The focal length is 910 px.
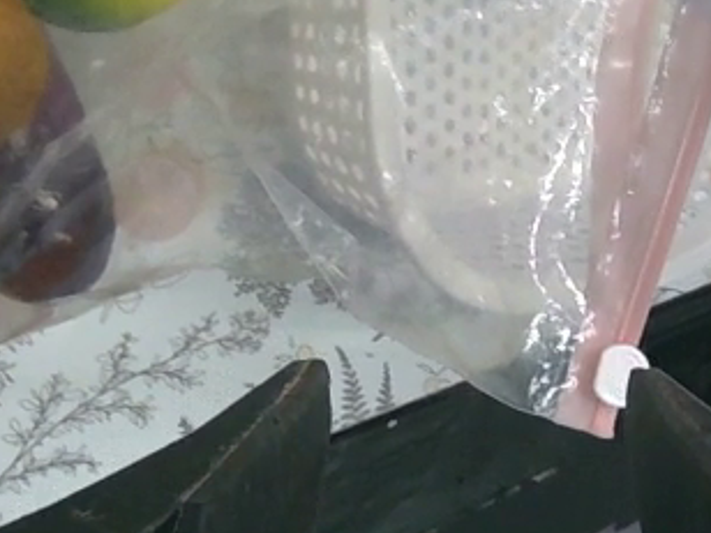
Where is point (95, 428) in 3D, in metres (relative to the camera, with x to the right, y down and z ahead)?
(-0.089, 0.056, 0.327)

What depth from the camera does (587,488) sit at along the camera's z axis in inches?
19.74

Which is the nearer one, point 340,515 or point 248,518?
point 248,518

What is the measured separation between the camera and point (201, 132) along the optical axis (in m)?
0.33

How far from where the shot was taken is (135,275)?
32.7cm

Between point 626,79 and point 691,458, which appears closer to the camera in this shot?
point 691,458

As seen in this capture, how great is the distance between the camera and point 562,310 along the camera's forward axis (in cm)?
21.9

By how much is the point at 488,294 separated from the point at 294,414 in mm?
106

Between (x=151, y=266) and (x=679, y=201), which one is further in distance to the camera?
(x=151, y=266)

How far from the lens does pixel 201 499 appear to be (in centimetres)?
9.1

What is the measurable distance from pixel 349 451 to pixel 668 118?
0.23 metres

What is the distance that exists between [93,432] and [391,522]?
15.1cm

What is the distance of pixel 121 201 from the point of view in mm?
321

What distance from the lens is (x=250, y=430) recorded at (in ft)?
0.36

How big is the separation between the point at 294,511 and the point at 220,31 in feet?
0.77

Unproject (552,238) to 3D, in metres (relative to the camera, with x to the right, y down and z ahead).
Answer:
(0.050, -0.007, 0.224)

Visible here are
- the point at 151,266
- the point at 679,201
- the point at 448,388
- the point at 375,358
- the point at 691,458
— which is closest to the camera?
the point at 691,458

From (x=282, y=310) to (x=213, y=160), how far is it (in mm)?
66

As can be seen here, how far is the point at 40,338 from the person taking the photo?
1.026ft

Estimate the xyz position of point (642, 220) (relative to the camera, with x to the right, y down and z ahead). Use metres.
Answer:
(0.070, -0.011, 0.214)

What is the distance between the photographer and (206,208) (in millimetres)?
339

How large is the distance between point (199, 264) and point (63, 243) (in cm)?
8.9

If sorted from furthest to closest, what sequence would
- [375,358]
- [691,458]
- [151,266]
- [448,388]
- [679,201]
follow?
1. [448,388]
2. [375,358]
3. [151,266]
4. [679,201]
5. [691,458]
